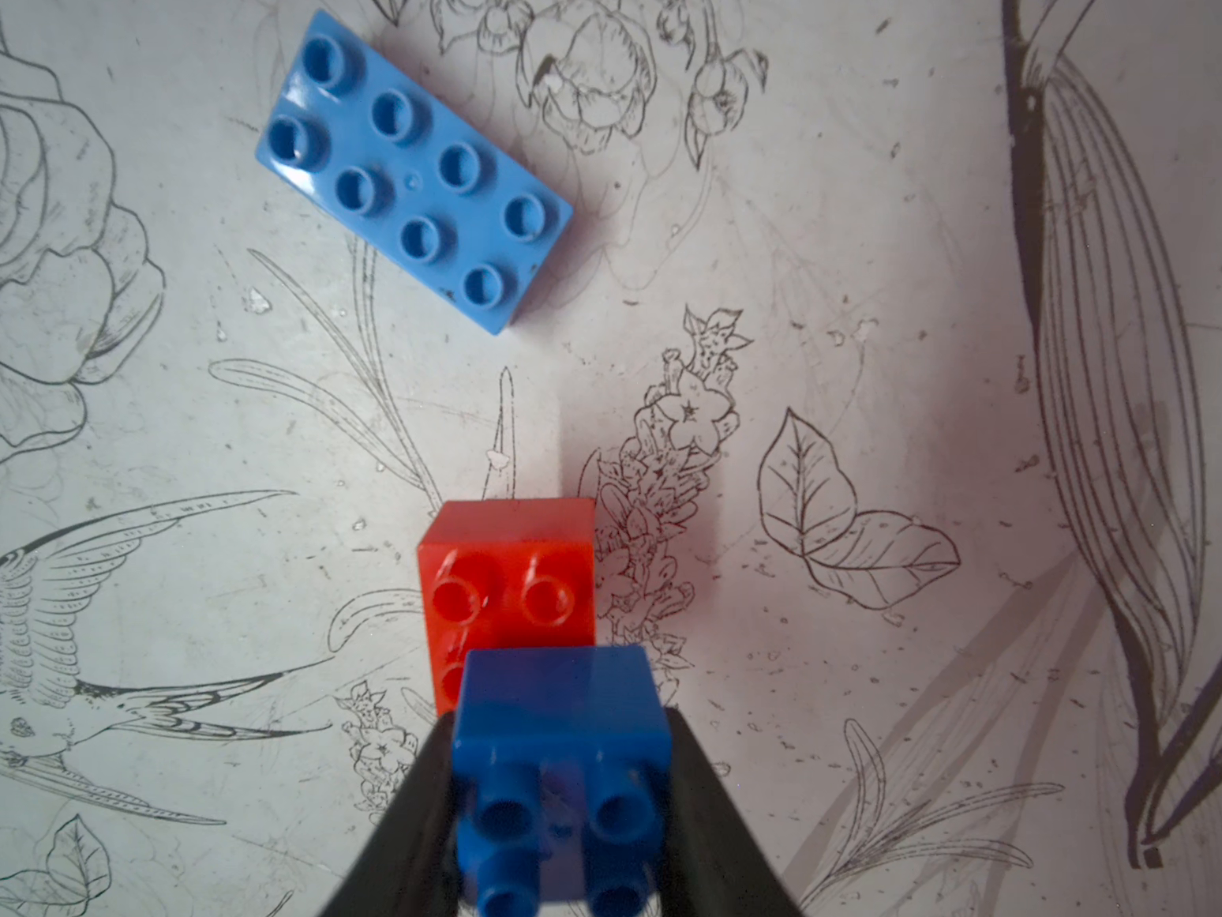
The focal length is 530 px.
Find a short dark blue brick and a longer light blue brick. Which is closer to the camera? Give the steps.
Short dark blue brick: at (555, 716), depth: about 8.0 cm
Longer light blue brick: at (410, 174), depth: about 11.5 cm
Compare the depths: 8.0 < 11.5
Closer to the camera: short dark blue brick
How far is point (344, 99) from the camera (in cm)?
11.2
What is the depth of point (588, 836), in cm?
7.9
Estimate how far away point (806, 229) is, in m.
0.130
